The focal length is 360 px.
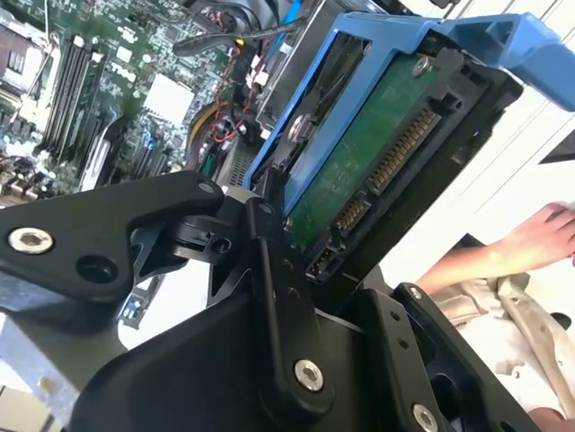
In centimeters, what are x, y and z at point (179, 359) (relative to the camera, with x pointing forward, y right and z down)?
(6.3, -1.9, 2.6)

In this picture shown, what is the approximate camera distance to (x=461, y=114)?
0.09m

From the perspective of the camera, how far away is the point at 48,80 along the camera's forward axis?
39.2cm

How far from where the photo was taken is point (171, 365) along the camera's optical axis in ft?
0.20

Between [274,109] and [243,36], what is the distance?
0.06 metres

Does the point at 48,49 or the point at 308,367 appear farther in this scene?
the point at 48,49

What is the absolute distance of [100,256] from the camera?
0.225 ft

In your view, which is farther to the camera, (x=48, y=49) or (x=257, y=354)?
(x=48, y=49)

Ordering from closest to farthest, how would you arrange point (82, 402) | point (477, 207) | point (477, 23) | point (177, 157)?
1. point (82, 402)
2. point (477, 23)
3. point (177, 157)
4. point (477, 207)

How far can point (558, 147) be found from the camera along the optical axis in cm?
49.5

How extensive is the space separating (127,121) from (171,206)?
0.38m

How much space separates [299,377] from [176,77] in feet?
1.30

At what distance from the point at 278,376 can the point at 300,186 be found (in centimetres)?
8.5

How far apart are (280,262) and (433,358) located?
0.06m

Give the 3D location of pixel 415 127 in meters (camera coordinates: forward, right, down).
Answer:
(0.093, 0.034, -0.023)

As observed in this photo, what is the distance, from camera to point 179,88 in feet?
1.30

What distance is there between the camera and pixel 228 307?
0.08m

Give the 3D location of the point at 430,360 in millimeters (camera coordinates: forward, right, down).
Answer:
(104, 43, 43)

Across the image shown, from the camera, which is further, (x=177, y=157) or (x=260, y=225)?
(x=177, y=157)

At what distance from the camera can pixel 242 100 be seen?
0.36m

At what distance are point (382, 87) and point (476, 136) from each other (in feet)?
0.12

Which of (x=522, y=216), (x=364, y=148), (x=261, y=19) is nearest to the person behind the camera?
(x=364, y=148)

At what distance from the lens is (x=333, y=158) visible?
12.5cm
